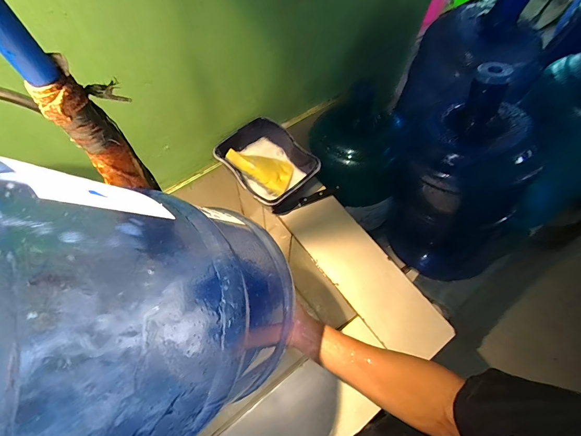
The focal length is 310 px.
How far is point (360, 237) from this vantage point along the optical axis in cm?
67.8

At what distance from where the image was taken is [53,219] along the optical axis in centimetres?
16.0

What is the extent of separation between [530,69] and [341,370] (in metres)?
0.723

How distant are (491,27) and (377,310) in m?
0.660

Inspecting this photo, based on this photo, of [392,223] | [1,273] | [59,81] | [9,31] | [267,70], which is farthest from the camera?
[392,223]

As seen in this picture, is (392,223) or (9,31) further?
(392,223)

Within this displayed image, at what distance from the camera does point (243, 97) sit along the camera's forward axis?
0.694 m

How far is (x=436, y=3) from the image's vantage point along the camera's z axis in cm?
114.0

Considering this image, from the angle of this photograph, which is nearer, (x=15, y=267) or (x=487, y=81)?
(x=15, y=267)

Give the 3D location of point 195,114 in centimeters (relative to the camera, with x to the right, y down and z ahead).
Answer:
(-19.5, -21.2, 63.2)

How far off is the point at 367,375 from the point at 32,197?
0.435 metres

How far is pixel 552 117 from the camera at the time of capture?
684mm

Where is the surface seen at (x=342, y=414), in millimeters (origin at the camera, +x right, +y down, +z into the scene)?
(87, 328, 513)

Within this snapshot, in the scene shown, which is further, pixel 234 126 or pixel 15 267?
pixel 234 126

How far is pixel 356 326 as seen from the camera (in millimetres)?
599

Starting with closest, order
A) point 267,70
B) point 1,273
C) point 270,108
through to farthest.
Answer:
point 1,273 → point 267,70 → point 270,108

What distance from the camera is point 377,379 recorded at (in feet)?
1.410

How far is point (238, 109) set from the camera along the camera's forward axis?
704mm

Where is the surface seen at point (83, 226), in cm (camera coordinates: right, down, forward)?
(-11.5, 0.5, 17.1)

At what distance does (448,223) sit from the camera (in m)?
0.814

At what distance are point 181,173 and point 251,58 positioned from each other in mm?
291

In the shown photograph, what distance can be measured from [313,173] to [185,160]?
28.5 cm

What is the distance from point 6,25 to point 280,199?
0.485 m
